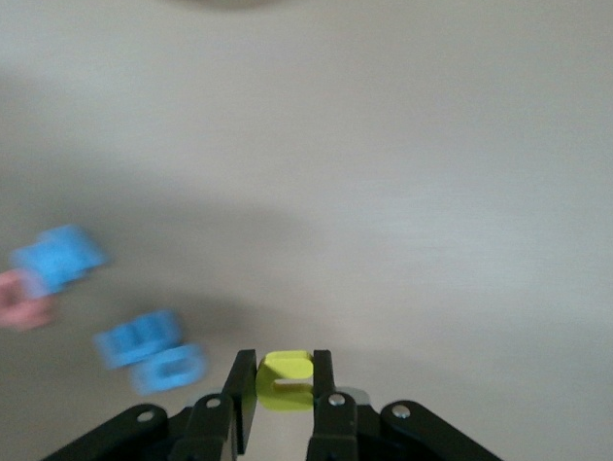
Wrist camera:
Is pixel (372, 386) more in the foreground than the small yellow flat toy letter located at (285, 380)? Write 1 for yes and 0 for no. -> 0
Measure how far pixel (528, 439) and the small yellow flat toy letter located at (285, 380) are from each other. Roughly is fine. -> I'd say 0.19 metres.
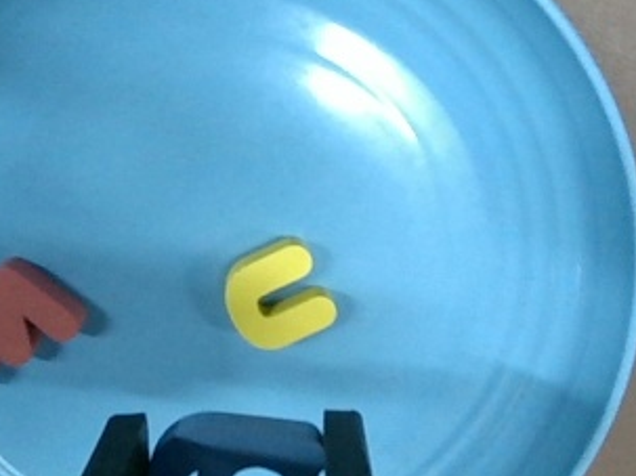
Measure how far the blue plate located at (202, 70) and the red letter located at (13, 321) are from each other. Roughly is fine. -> I'd say 0.08 metres.
